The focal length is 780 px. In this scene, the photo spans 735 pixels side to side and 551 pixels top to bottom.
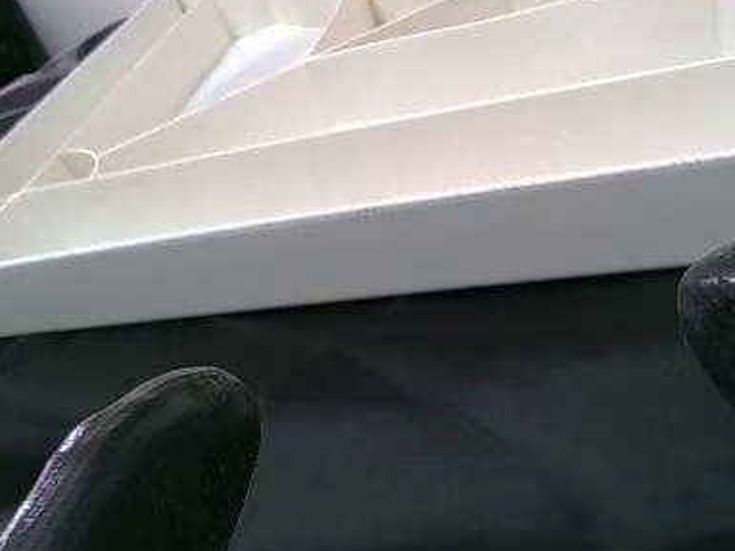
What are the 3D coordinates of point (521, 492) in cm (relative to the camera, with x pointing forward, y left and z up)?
(16.6, -3.3, -4.7)

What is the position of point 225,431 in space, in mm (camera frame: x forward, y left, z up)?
(94, 17, -19)

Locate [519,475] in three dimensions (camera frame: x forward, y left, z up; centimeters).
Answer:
(16.8, -3.3, -4.4)

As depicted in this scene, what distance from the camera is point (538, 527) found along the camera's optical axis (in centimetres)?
16.1

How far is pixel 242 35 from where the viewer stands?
462 millimetres

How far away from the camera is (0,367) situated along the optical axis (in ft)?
0.813

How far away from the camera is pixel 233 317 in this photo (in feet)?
0.747

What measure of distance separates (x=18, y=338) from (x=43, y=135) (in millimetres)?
103

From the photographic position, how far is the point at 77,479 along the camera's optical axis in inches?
2.88

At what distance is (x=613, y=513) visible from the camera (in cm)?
15.9

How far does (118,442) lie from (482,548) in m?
0.105

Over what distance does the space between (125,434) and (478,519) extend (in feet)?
0.342

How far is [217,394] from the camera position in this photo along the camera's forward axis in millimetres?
95

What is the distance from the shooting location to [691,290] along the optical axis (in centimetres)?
9.8

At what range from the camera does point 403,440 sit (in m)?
0.180

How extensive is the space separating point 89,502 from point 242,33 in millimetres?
427
